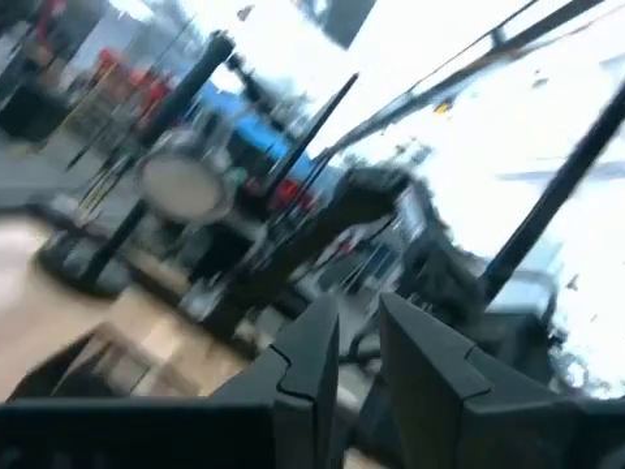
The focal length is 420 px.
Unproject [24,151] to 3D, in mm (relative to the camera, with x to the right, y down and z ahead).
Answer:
(-2333, -669, 3434)

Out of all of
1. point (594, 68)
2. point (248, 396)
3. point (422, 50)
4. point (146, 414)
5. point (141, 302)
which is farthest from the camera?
point (422, 50)

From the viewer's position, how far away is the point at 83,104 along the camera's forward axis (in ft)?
12.350

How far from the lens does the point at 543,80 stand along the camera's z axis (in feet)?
10.243

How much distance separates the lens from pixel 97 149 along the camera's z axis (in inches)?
148.71

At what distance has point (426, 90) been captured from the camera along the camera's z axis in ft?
12.113

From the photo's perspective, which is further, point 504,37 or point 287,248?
point 504,37

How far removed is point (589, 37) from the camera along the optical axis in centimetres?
262.7

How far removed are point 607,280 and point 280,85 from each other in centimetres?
342.2

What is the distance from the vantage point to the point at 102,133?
3.787 meters

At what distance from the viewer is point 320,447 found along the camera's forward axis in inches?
2.58

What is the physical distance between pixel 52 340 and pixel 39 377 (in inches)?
2.76

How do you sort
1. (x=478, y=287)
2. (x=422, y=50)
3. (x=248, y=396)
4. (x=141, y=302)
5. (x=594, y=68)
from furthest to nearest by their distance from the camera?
(x=422, y=50)
(x=594, y=68)
(x=141, y=302)
(x=478, y=287)
(x=248, y=396)

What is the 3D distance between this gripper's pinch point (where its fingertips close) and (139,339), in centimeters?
54.8

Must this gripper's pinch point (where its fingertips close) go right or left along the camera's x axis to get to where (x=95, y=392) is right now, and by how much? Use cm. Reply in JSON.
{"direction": "left", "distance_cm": 21.5}

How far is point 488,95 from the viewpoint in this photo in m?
3.627

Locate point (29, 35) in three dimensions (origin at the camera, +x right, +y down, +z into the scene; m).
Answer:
(-2.372, -1.664, 3.561)

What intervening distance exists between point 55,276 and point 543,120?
3756 millimetres

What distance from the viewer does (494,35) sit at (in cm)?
297.9

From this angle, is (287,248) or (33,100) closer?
(287,248)

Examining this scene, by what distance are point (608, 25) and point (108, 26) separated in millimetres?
3900

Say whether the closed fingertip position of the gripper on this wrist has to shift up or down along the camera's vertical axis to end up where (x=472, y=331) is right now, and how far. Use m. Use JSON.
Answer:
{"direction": "down", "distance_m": 0.057}

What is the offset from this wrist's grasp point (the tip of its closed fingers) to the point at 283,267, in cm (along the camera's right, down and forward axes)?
(-6.3, 3.7, 62.0)

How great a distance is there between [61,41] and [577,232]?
186.07 inches

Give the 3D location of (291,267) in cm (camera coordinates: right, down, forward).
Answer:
(-3.6, 5.7, 72.4)

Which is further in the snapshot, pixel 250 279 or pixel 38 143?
pixel 38 143

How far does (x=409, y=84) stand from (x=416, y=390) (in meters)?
4.195
